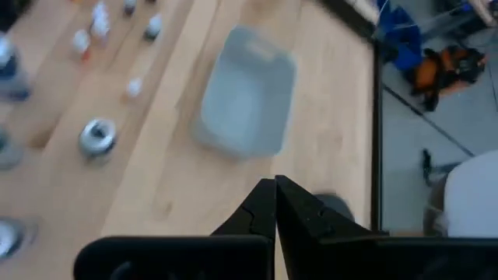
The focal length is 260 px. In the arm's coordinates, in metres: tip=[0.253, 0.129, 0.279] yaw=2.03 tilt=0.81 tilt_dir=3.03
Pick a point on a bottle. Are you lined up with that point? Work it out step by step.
Bottle: pixel (14, 86)
Spot straight below the gripper: (154, 206)
Gap right in the image ~ -0.167 m
Gap up in the image ~ 0.122 m
Image right, in the arm's axes = (cos(yaw), sin(yaw)) = (cos(2.03), sin(2.03)) = (-0.443, 0.896)
Image up, in the arm's axes = (-sin(yaw), cos(yaw)) = (-0.896, -0.443)
Move = gap right * image right + gap up * image up = -0.167 * (-0.443, 0.896) + 0.122 * (-0.896, -0.443) = (-0.035, -0.204) m
Goal = tip + move = (0.253, 0.129) + (-0.035, -0.204) = (0.218, -0.075) m
Length of the move = sqrt((-0.035)**2 + (-0.204)**2) = 0.207 m
Lined up (within 0.02 m)? 0.207 >= 0.02, so no
